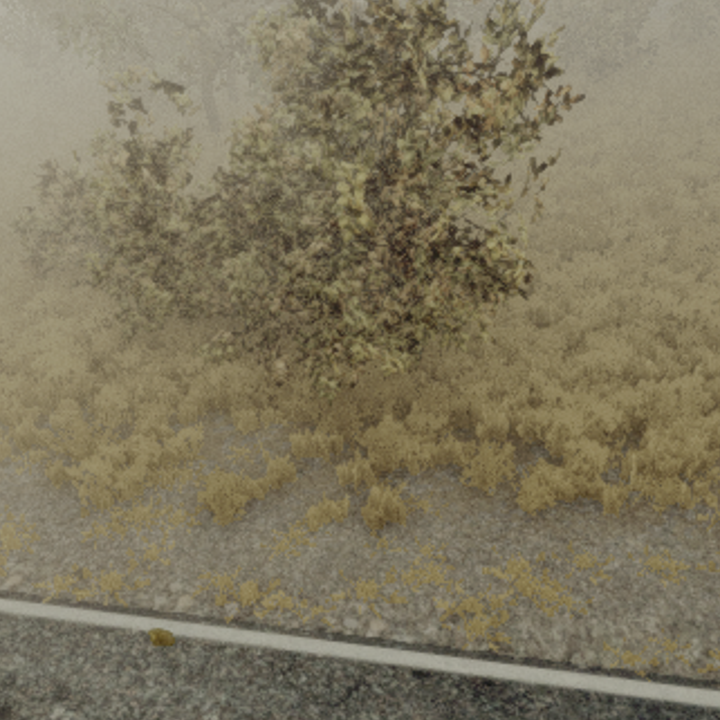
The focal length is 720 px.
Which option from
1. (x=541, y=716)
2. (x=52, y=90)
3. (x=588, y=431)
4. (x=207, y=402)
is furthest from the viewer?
(x=52, y=90)

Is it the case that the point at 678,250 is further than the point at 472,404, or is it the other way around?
the point at 678,250

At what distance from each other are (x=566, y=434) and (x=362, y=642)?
3.71 m

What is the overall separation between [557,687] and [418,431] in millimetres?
3710

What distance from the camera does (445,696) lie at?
19.7ft

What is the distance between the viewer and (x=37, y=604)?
7.00 m

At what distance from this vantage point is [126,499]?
27.9 ft

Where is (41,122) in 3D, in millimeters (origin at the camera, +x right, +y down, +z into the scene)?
(-10428, -7657, 23258)

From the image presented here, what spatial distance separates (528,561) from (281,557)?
8.45 feet

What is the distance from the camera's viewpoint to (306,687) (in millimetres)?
6093

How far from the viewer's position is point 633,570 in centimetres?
733

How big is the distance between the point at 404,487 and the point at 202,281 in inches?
181

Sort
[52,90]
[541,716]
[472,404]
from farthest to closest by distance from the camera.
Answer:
[52,90] > [472,404] > [541,716]

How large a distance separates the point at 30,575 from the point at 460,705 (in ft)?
15.6

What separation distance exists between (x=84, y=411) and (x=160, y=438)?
158 centimetres

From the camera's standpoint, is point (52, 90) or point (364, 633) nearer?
point (364, 633)

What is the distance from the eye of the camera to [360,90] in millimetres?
7529

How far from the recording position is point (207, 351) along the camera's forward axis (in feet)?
35.3

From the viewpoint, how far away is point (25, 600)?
7.08 meters

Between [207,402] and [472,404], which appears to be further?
[207,402]

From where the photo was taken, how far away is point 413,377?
9905mm

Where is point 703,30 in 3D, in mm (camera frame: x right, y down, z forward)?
(12820, -12293, 28972)

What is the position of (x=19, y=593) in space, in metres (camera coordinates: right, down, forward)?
(-3.64, 2.50, 7.26)
